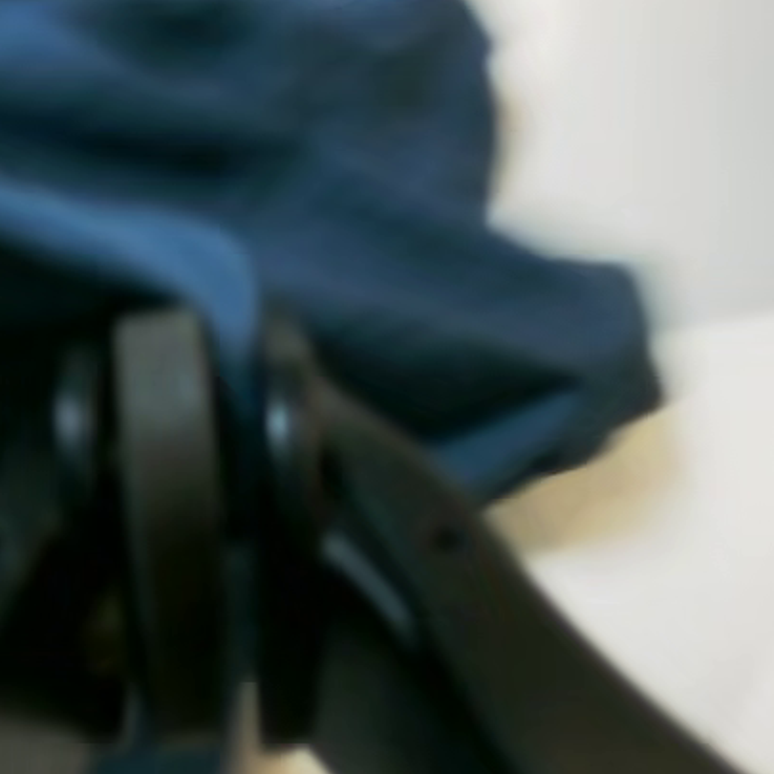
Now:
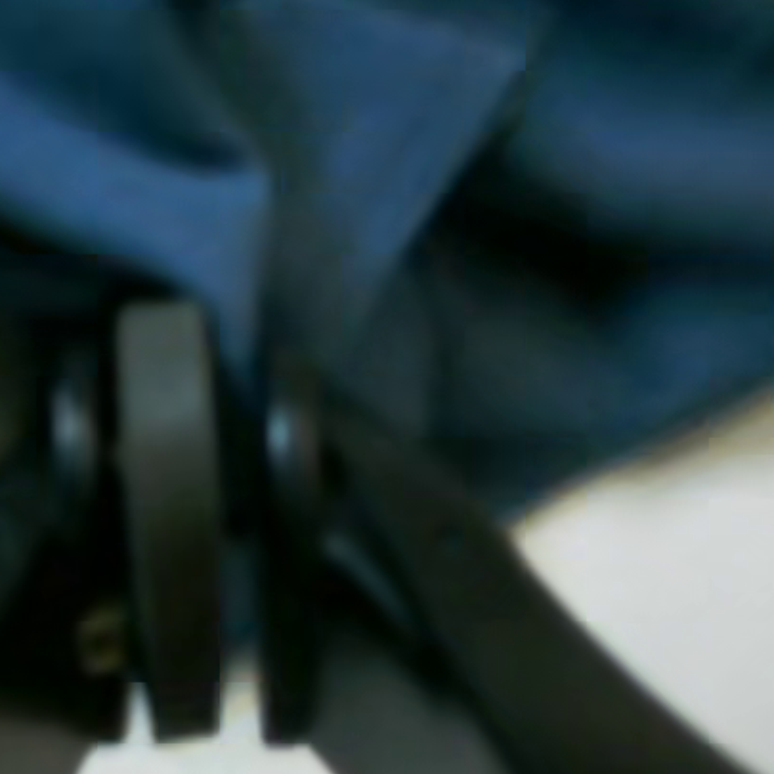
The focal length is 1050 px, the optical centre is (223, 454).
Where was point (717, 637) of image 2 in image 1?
hidden
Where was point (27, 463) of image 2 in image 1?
on the gripper
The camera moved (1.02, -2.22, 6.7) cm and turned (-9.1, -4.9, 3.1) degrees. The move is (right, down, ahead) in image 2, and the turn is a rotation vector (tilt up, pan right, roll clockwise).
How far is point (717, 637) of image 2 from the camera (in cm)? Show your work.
Match in image 1: hidden, so can't triangulate
Depth ≈ 19.9 cm
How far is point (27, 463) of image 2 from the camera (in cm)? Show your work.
Match in image 1: it moves with the camera, so can't triangulate
Depth ≈ 9.5 cm
